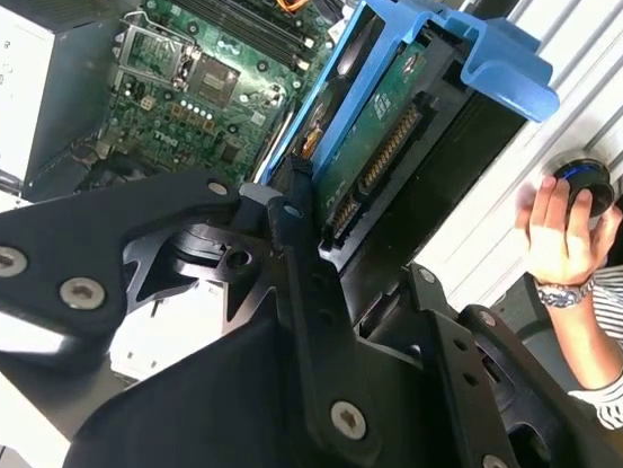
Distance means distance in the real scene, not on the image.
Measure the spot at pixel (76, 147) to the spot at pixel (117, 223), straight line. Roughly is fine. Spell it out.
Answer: forty-two centimetres
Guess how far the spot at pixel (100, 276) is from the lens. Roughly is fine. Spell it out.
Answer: seven centimetres
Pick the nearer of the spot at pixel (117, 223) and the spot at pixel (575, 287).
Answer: the spot at pixel (117, 223)
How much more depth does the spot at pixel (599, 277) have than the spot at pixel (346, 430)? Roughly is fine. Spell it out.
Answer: seventy-seven centimetres
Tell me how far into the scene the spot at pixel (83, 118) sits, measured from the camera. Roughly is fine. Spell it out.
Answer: forty-three centimetres
